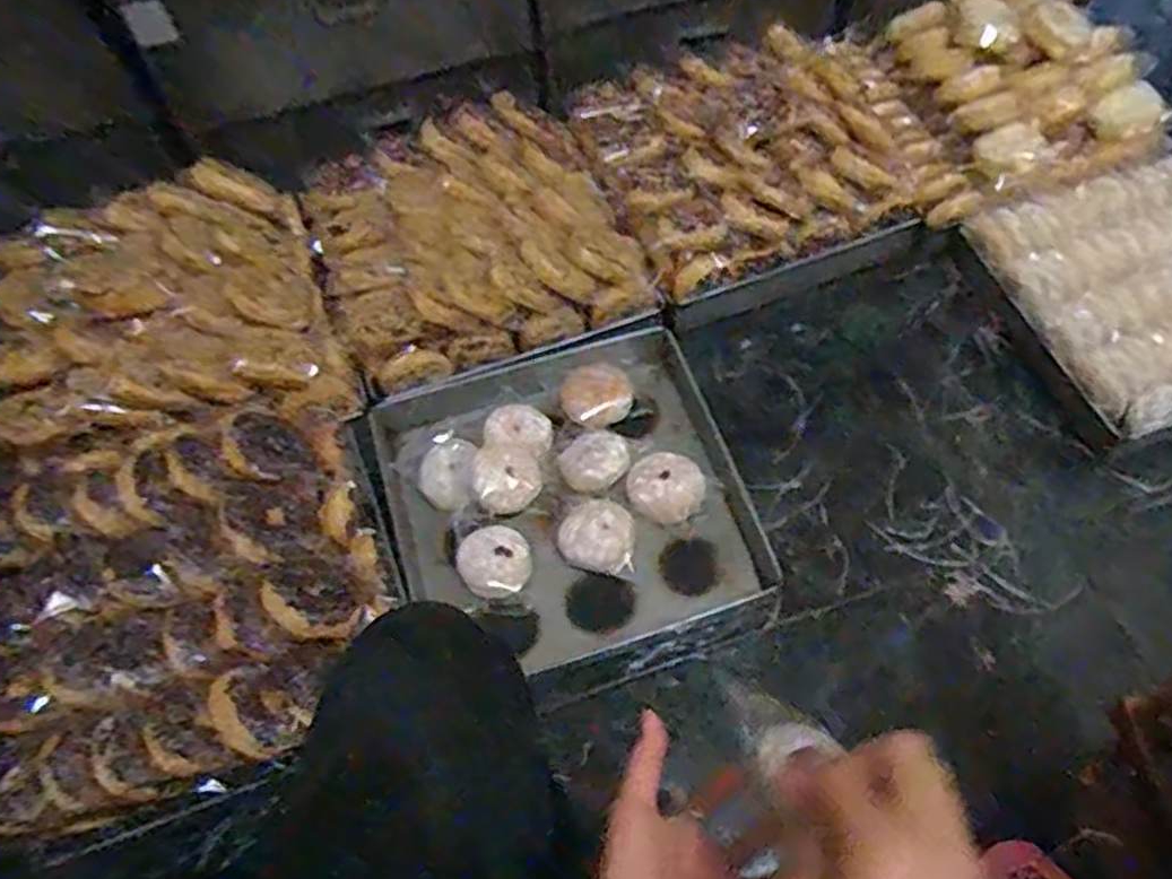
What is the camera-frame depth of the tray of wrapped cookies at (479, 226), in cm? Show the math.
Opposite edges: (322, 290), (605, 195)
True size parallel to the image plane ≈ 40.2 cm
Size in the image = √((605 - 322)² + (290 - 195)²) = 299 px
Focal length ≈ 810 px
Depth = focal length × true size / size in the image = 810 × 40.2 / 299 = 108.9 cm
